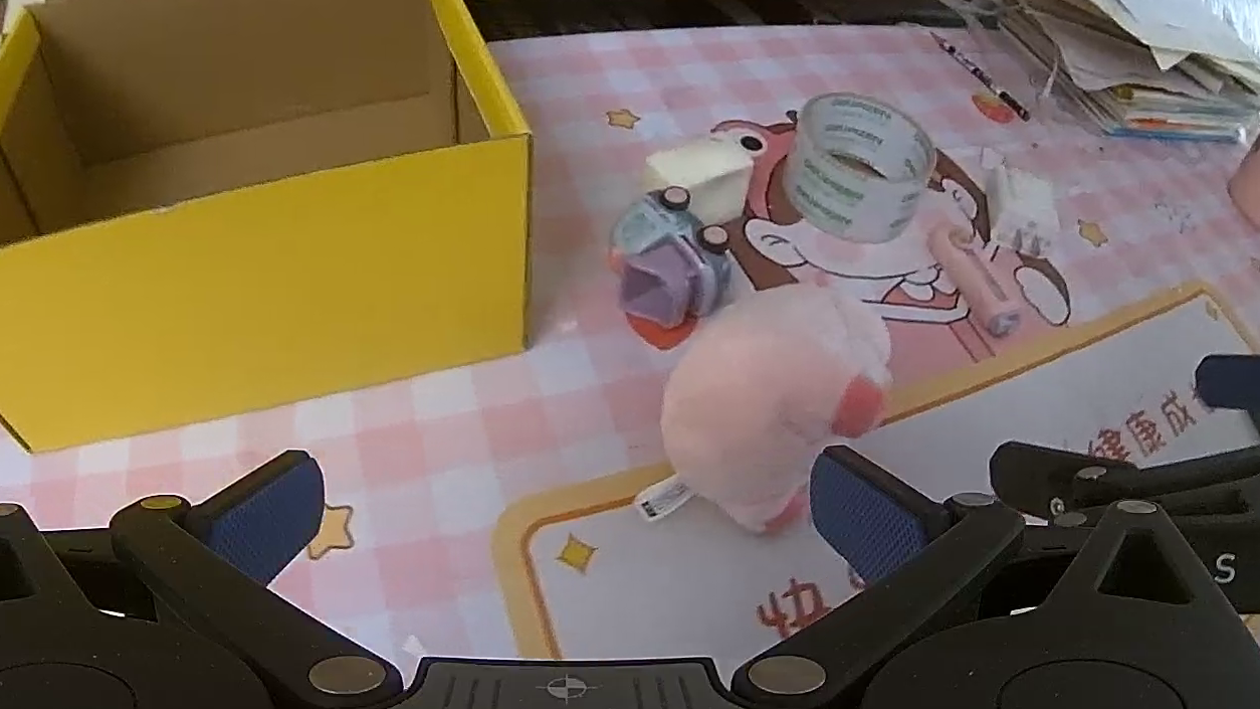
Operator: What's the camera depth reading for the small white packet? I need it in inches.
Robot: 15.3 in
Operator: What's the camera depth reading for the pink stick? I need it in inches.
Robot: 14.1 in
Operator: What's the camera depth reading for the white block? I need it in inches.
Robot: 14.0 in
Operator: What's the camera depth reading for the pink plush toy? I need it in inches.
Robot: 9.3 in
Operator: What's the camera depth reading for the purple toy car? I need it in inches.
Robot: 12.8 in
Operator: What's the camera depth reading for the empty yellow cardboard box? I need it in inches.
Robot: 9.7 in
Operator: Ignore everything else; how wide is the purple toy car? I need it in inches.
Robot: 2.0 in
